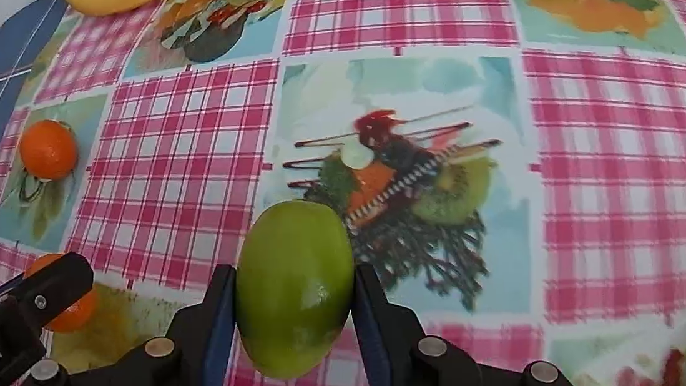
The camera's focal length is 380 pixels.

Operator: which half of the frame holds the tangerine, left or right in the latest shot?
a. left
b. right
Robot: a.
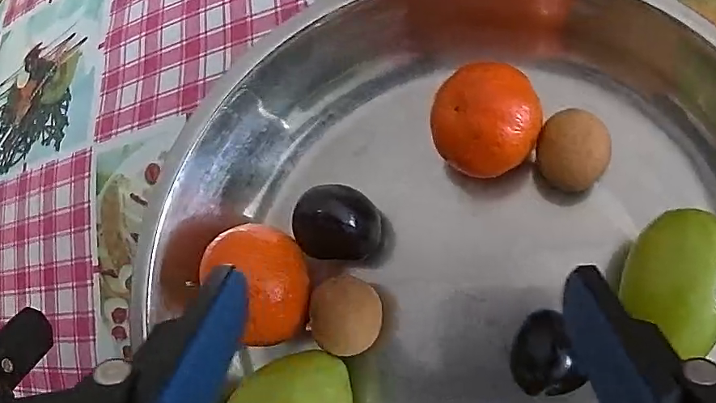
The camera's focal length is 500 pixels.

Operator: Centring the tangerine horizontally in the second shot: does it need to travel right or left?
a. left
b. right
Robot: a.
